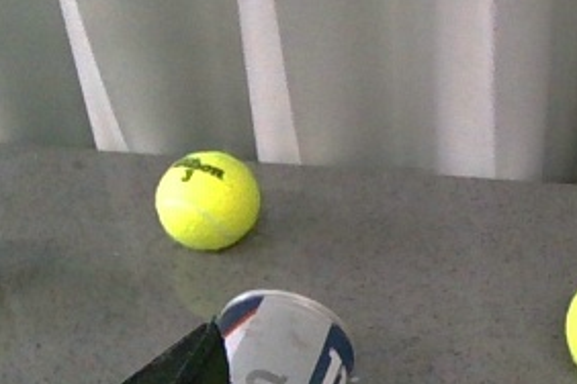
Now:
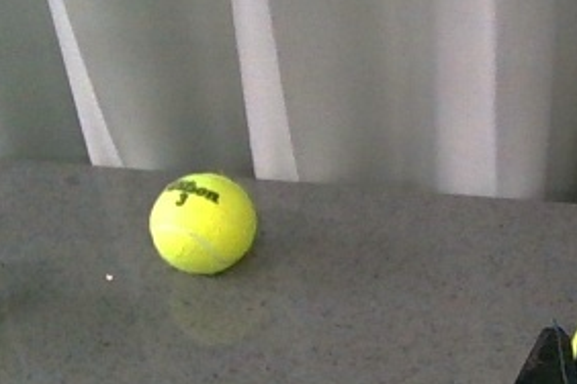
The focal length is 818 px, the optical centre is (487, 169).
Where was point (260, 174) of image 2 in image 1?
[264, 158]
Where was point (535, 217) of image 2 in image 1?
[533, 197]
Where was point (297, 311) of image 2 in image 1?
[300, 285]
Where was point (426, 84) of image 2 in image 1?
[426, 68]
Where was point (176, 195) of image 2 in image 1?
[182, 171]
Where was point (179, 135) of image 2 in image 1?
[183, 122]
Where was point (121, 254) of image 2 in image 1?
[127, 232]
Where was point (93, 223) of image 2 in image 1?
[99, 205]
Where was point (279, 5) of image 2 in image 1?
out of view
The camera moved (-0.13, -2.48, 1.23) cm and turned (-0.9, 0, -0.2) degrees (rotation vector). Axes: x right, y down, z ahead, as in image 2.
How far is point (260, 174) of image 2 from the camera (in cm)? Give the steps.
Same point in image 1: (264, 158)
Lens distortion: small
With the camera's turn undone = (264, 158) rotated by (0.9, 0, 0.2) degrees = (264, 144)
Disparity in y = 144 - 174 = -30 px
Pixels from centre = 144 - 169 = -25 px
Depth = (focal length · move down - pixels from centre · move ahead) / disparity = (818 · (-2.48) - (-25) · 1.23) / (-30) = (-2028.64 - (-30.75)) / (-30) = -1997.89 / (-30) = 66.6 cm
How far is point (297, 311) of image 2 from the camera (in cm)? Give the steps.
Same point in image 1: (300, 285)
Lens distortion: small
With the camera's turn undone = (300, 285) rotated by (0.9, 0, 0.2) degrees = (300, 271)
Disparity in y = 271 - 311 = -40 px
Pixels from centre = 271 - 169 = 102 px
Depth = (focal length · move down - pixels from centre · move ahead) / disparity = (818 · (-2.48) - 102 · 1.23) / (-40) = (-2028.64 - 125.46) / (-40) = -2154.1 / (-40) = 53.9 cm
